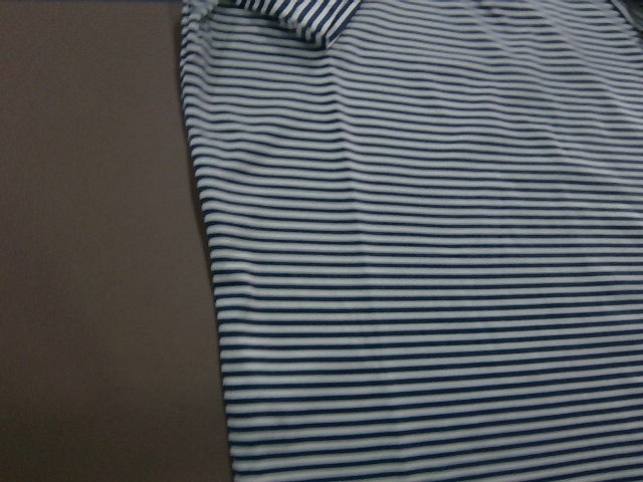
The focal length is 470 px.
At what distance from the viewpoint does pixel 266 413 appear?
0.222 m

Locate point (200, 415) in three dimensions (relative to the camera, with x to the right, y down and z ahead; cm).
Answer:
(-5.6, 7.9, 21.6)

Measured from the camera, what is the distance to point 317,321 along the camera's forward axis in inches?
9.52

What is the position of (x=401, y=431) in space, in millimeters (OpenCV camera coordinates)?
(40, 95, 238)

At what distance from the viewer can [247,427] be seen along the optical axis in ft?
0.715

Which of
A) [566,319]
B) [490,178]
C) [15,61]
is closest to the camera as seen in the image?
[15,61]

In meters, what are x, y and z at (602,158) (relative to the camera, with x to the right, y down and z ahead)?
(0.207, -0.063, 0.345)

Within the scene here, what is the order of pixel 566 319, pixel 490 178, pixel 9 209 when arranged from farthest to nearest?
pixel 490 178, pixel 566 319, pixel 9 209

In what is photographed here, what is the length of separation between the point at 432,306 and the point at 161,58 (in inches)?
8.14

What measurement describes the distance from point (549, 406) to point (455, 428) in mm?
64

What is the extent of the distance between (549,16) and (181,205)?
0.335 m

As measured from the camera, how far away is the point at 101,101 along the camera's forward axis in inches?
9.67

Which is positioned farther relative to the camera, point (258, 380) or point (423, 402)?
point (423, 402)

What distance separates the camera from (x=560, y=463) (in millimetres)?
259

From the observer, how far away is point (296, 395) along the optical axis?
0.228 metres

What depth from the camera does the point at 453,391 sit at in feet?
0.831

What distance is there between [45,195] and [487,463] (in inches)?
10.32

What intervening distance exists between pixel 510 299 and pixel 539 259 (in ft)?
0.127

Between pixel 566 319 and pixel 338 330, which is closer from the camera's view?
pixel 338 330

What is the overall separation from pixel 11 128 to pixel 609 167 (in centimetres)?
38.2

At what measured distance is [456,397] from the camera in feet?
0.828

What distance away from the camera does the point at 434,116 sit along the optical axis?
319mm
